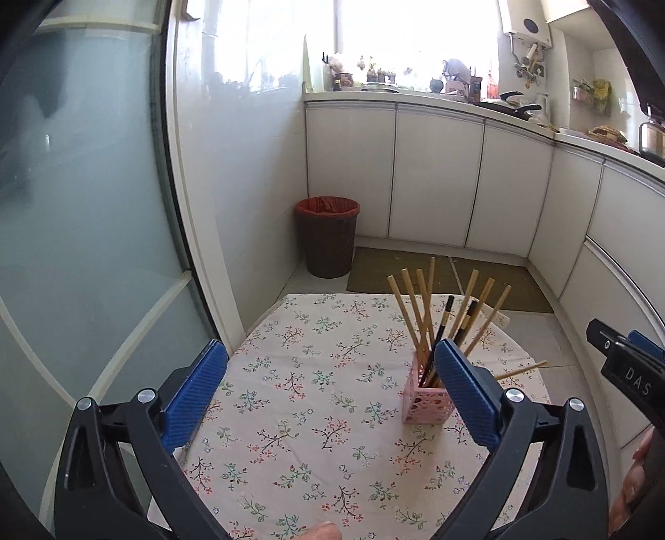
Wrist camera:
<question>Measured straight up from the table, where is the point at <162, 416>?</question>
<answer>About 30.4 centimetres.</answer>
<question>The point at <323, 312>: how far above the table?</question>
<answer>About 0.0 centimetres.</answer>
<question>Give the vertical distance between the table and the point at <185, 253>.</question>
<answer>About 21.8 centimetres.</answer>
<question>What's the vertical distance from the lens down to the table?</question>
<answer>About 37.5 centimetres.</answer>
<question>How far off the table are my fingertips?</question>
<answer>About 27.5 centimetres.</answer>
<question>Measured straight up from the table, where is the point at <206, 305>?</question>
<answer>About 12.2 centimetres.</answer>
